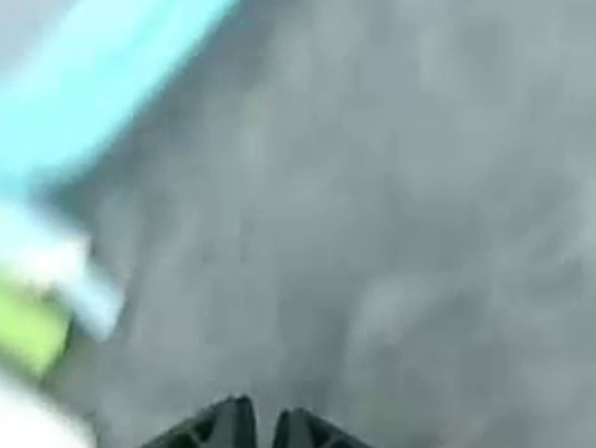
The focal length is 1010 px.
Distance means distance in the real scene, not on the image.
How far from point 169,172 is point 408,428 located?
0.064 m

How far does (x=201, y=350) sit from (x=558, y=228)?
8.0 centimetres

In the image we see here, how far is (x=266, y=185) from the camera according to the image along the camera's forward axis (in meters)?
0.186

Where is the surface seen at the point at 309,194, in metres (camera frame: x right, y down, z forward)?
(0.002, -0.005, 0.189)

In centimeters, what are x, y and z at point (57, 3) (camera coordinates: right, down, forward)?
(-4.2, -3.8, 18.0)

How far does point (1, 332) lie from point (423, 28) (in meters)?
0.103

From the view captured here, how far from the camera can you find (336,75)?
0.197 metres

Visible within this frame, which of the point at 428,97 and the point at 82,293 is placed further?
the point at 428,97

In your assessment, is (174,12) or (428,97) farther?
(428,97)

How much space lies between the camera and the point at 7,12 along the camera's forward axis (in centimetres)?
17.7

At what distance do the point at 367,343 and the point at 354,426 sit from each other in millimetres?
16

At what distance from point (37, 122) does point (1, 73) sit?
0.016 metres

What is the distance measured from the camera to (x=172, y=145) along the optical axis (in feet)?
0.596

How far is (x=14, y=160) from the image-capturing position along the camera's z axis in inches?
6.25

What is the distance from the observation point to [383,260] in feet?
0.627

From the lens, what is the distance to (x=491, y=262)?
20.0 cm

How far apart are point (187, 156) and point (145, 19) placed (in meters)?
0.025

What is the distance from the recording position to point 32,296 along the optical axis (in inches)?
6.43

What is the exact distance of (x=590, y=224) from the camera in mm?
210

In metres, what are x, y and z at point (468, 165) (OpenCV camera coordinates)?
(0.034, -0.012, 0.203)

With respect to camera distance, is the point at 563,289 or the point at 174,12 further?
the point at 563,289
